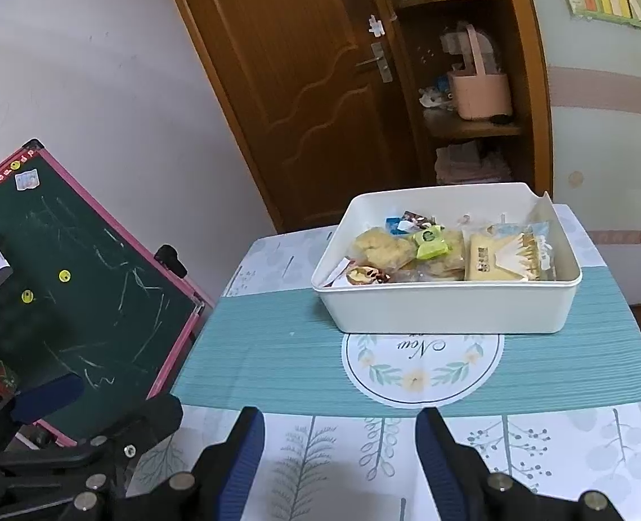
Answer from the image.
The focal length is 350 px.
I'd like to know the distance between the surface at (595,202) and the surface at (269,224). Use cm. Round it. Reply in plain English.
Answer:
Close to 157 centimetres.
what depth is the surface at (505,517) at
Use cm. Round it. Reply in plain English.
Answer:
5 centimetres from the camera.
The surface at (595,202) or the surface at (269,224): which one is nearer the camera? Reply in plain English.
Answer:
The surface at (595,202), by the look of it.
depth from camera for the surface at (367,322)
Use cm. Round it. Reply in plain English.
Answer:
Around 42 centimetres.
Roughly how much farther back than the surface at (538,269) is the surface at (263,131)? Use cm. Round it. Reply in plain English.
Answer:
Depth difference is 131 centimetres.
The surface at (538,269) to the surface at (367,322), how far? Use cm. Round it. Reply in plain English.
Answer:
22 centimetres or so.
distance from camera to the surface at (62,315)? Use cm. Round it. Reply in plain English.
Answer:
59 centimetres, roughly.
